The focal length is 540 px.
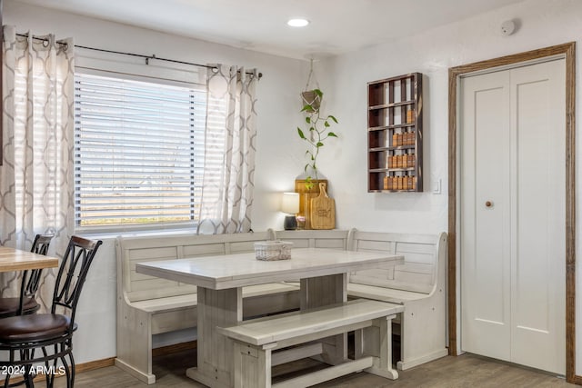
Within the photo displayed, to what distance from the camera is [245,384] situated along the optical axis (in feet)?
10.1

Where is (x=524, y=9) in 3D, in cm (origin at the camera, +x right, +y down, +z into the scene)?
(160, -126, 371)

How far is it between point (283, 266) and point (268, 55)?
248cm

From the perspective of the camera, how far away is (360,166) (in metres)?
4.89

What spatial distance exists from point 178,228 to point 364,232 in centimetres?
159

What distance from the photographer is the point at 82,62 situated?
153 inches

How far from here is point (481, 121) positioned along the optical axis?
4035 mm

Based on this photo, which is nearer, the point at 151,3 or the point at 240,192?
the point at 151,3

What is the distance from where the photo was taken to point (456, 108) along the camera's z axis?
415 cm

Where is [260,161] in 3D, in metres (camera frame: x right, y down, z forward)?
(-0.28, -0.30, 4.96)

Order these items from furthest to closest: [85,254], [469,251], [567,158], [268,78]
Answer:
1. [268,78]
2. [469,251]
3. [567,158]
4. [85,254]

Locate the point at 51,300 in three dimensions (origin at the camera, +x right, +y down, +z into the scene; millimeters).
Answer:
(-1609, 715, 3635)

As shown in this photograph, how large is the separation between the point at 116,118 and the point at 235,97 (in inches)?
41.0

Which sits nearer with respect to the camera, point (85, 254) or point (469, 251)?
point (85, 254)

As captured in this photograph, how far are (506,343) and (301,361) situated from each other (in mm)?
1485

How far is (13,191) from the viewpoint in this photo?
349 centimetres

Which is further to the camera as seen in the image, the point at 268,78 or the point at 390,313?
the point at 268,78

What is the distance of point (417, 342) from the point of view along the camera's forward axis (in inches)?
154

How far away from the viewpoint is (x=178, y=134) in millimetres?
4426

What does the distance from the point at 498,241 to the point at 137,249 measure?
2.64 meters

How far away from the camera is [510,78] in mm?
3844

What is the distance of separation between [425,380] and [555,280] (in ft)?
3.58

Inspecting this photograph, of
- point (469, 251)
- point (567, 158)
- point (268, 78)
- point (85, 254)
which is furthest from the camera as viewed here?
point (268, 78)
